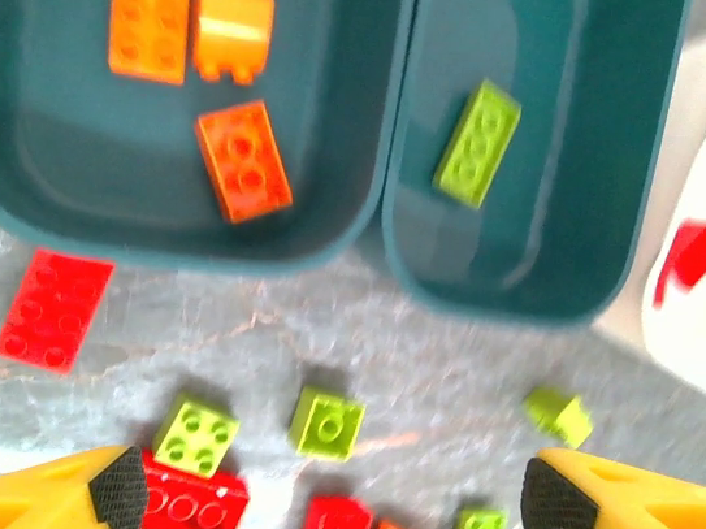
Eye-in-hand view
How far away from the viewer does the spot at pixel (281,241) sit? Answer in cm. 24.9
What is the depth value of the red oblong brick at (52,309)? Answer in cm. 21.4
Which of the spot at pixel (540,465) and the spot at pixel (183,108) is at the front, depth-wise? spot at pixel (540,465)
